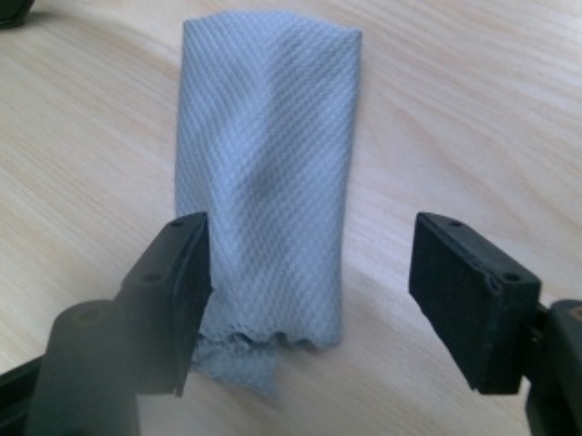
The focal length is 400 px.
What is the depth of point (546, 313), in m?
0.068
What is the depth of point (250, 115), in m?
0.145
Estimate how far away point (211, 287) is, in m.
0.106
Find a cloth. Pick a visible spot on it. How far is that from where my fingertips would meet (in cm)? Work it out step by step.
Where the fingertips would meet: at (307, 240), depth ≈ 11.2 cm
Cloth: at (270, 77), depth ≈ 14.9 cm
Forward = object depth − fingertip depth = 14.9 − 11.2 = 3.7 cm
Right of the fingertips ≈ -1.1 cm
Down from the fingertips ≈ -6.0 cm
Total distance = √(forward² + right² + down²) = √(3.7² + (-1.1)² + (-6.0)²) = 7.1 cm
